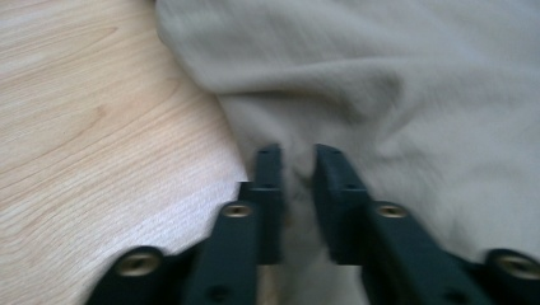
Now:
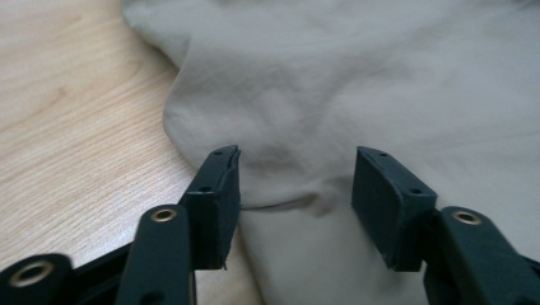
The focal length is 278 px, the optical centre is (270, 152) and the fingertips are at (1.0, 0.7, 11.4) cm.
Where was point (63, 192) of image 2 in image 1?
[106, 225]
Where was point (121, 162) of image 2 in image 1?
[166, 193]
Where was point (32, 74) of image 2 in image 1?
[70, 91]
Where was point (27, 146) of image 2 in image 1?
[68, 173]
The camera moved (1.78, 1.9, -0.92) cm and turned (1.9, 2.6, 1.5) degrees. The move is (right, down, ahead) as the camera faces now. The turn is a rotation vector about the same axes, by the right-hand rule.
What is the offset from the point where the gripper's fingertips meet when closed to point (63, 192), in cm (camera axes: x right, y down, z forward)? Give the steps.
Match in image 1: (106, 225)
Lens distortion: small
Without the rotation = (106, 225) rotated by (-1.9, -2.6, -1.5) degrees = (89, 242)
Disparity in y = 242 - 192 = 50 px
Pixels from centre = 242 - 152 = 90 px
Depth = (focal length * move down - pixels from centre * move ahead) / disparity = (278 * 1.9 - 90 * (-0.92)) / 50 = (528.2 - (-82.8)) / 50 = 611 / 50 = 12.2 cm
Right of the camera = (x - centre x) * depth / focal length = (63 - 270) * 12.2 / 278 = -9.1 cm
Down from the camera = (y - centre y) * depth / focal length = (192 - 152) * 12.2 / 278 = 1.8 cm
Offset = (right, down, depth) - fingertips = (-9.1, 1.8, 12.2) - (1.0, 0.7, 11.4) = (-10.1, 1.1, 0.8) cm
Would the fingertips close on that exact spot? no
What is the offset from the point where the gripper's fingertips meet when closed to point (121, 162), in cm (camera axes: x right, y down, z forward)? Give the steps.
Match in image 1: (166, 193)
Lens distortion: small
Without the rotation = (166, 193) rotated by (-1.9, -2.6, -1.5) degrees = (152, 206)
Disparity in y = 206 - 162 = 44 px
Pixels from centre = 206 - 152 = 54 px
Depth = (focal length * move down - pixels from centre * move ahead) / disparity = (278 * 1.9 - 54 * (-0.92)) / 44 = (528.2 - (-49.68)) / 44 = 577.88 / 44 = 13.1 cm
Right of the camera = (x - centre x) * depth / focal length = (121 - 270) * 13.1 / 278 = -7.0 cm
Down from the camera = (y - centre y) * depth / focal length = (162 - 152) * 13.1 / 278 = 0.5 cm
Offset = (right, down, depth) - fingertips = (-7.0, 0.5, 13.1) - (1.0, 0.7, 11.4) = (-8.0, -0.2, 1.7) cm
Would the fingertips close on that exact spot? no
